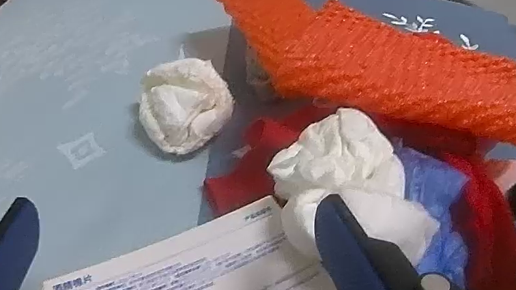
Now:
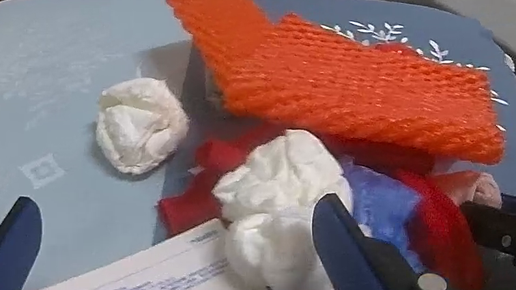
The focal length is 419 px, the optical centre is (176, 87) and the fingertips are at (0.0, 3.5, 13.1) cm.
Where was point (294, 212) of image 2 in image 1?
[351, 186]
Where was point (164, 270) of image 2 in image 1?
[219, 246]
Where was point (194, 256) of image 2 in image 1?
[249, 232]
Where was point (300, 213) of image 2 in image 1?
[356, 188]
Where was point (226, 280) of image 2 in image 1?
[282, 256]
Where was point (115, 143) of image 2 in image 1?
[160, 123]
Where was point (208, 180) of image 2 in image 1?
[261, 158]
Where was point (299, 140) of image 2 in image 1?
[351, 118]
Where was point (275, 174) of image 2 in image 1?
[328, 151]
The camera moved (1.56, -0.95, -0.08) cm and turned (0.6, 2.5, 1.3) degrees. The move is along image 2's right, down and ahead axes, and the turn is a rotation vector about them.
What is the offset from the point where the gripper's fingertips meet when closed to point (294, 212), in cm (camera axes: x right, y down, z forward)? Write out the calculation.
Match in image 1: (351, 186)
Lens distortion: too large to triangulate
Depth ≈ 13.2 cm
Right of the camera ≈ 4.0 cm
Down from the camera ≈ 4.2 cm
From the fingertips = (right, down, depth) - fingertips = (4.0, 4.2, 13.2) - (0.0, 3.5, 13.1) = (4.0, 0.7, 0.1) cm
Between the fingers? maybe
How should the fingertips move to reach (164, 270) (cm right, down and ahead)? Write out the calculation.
Match in image 1: (219, 246)
Lens distortion: too large to triangulate
Depth ≈ 15.1 cm
Right of the camera ≈ -0.5 cm
Down from the camera ≈ 7.1 cm
From the fingertips = (right, down, depth) - fingertips = (-0.5, 7.1, 15.1) - (0.0, 3.5, 13.1) = (-0.5, 3.6, 2.0) cm
Between the fingers? no
